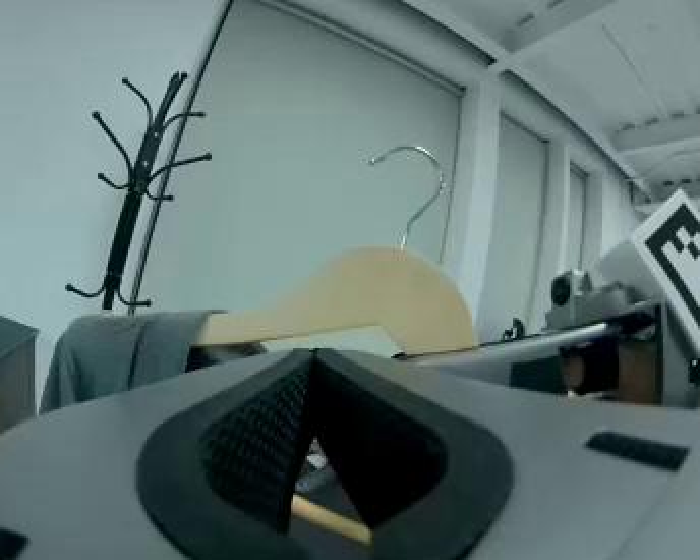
Measured from the camera, the surface at <320, 253> is 1.5 m away.
In this photo, of the surface at <544, 290> and the metal hook seen at <418, 214>, the more distant one is the surface at <544, 290>.
The metal hook seen at <418, 214> and the surface at <314, 70> are 1.0 m apart.
The depth of the surface at <298, 222> exceeds that of the surface at <139, 247> by 0.3 m.
From where the picture was taken, the surface at <100, 84> is about 0.8 m away.
The straight-line distance between the surface at <320, 253> and the surface at <544, 290> is 1.9 m.
The surface at <491, 41> has a depth from the camera of 1.5 m.
The surface at <314, 70> lies at roughly 1.4 m from the camera.
